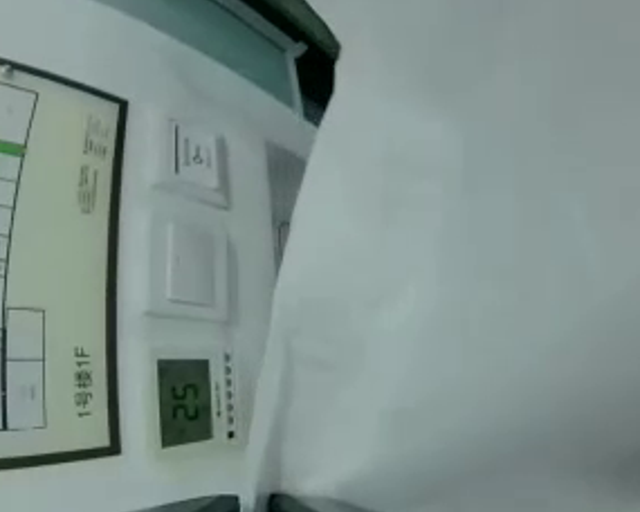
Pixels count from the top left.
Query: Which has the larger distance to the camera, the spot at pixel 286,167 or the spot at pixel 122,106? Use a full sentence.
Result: In this photo, of the spot at pixel 286,167 and the spot at pixel 122,106, the more distant one is the spot at pixel 286,167.
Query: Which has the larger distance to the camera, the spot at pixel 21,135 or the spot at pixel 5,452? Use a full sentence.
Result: In this photo, of the spot at pixel 21,135 and the spot at pixel 5,452, the more distant one is the spot at pixel 21,135.
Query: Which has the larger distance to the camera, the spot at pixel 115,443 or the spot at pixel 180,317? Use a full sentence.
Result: In this photo, of the spot at pixel 115,443 and the spot at pixel 180,317, the more distant one is the spot at pixel 180,317.
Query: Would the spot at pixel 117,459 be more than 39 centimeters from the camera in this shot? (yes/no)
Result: no
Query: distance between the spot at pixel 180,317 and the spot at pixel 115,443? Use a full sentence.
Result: The 3D distance between the spot at pixel 180,317 and the spot at pixel 115,443 comes to 11.0 centimeters.
